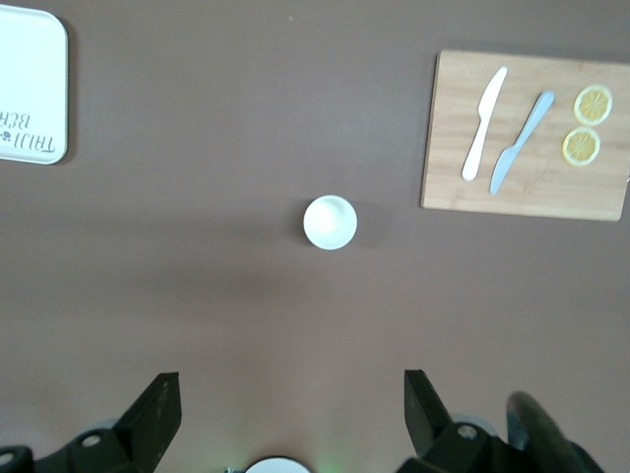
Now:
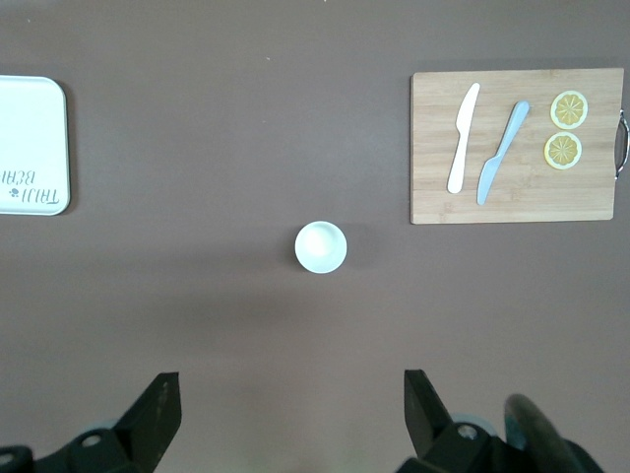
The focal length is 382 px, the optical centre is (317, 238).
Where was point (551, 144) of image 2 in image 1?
[570, 139]
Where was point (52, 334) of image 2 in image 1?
[40, 289]
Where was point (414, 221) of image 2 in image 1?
[425, 204]
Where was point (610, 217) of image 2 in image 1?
[618, 218]
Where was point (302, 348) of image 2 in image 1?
[299, 323]
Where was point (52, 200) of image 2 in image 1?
[47, 148]
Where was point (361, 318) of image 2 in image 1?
[361, 298]
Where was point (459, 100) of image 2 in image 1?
[484, 83]
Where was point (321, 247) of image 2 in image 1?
[329, 223]
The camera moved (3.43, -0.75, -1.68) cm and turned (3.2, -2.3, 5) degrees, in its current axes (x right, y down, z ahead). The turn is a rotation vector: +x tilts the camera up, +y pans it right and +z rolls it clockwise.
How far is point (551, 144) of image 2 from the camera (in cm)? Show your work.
Match in image 1: (570, 139)
Lens distortion: small
Without the rotation = (570, 139) rotated by (-3.2, 2.3, -5) degrees = (580, 137)
Shift in x = 580 − 551 = 29 px
Pixels from centre = 580 − 317 = 263 px
Depth = (focal length × move right − pixels from centre × move ahead) / shift = (382 × 3.43 − 263 × (-1.68)) / 29 = (1310.26 − (-441.84)) / 29 = 1752.1 / 29 = 60.4 cm
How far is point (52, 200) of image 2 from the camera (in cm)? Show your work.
Match in image 1: (47, 148)
Lens distortion: small
Without the rotation = (47, 148) rotated by (-3.2, 2.3, -5) degrees = (66, 195)
Shift in x = 66 − 52 = 14 px
Pixels from centre = 66 − 317 = -251 px
Depth = (focal length × move right − pixels from centre × move ahead) / shift = (382 × 3.43 − (-251) × (-1.68)) / 14 = (1310.26 − 421.68) / 14 = 888.58 / 14 = 63.5 cm
